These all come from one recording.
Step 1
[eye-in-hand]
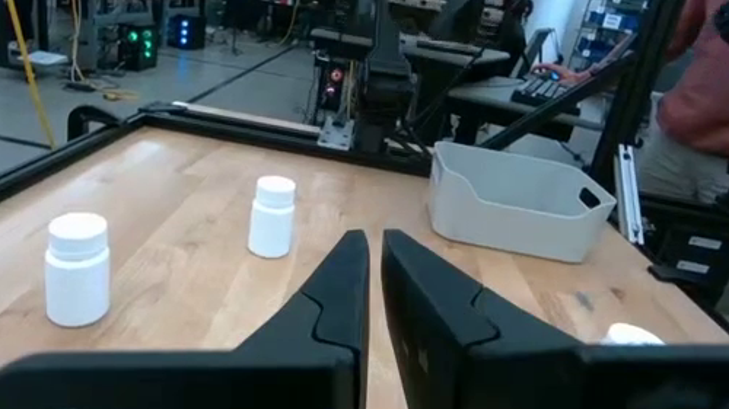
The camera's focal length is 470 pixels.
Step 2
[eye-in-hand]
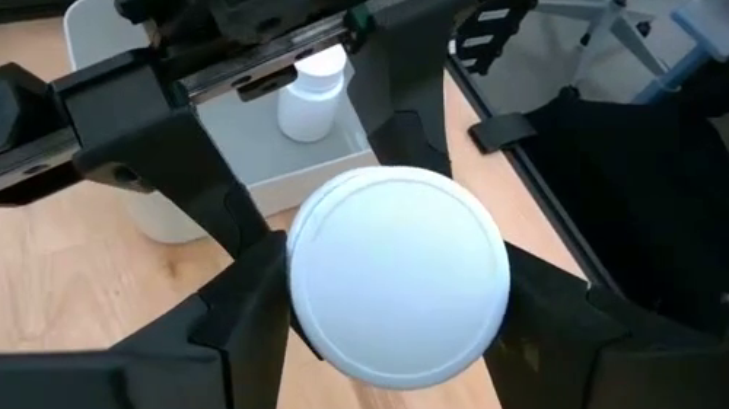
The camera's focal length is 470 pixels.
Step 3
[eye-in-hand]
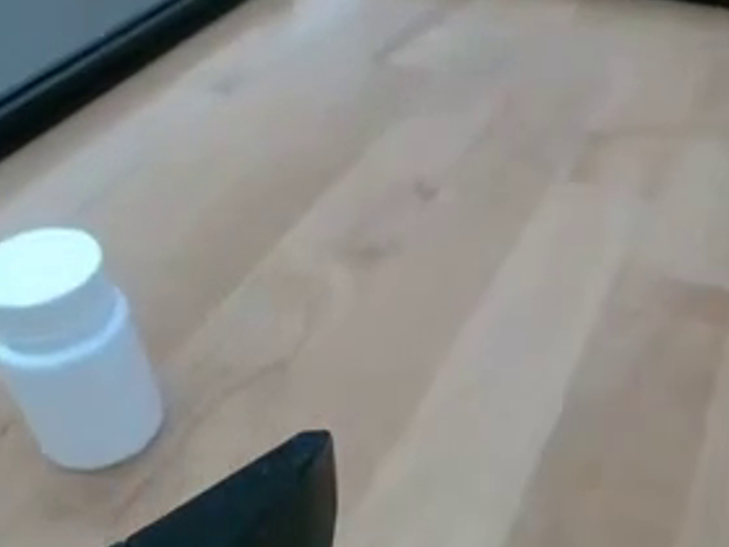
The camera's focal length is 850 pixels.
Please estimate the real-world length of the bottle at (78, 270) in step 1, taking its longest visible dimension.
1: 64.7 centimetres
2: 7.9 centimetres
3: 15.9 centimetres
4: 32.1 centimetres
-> 2
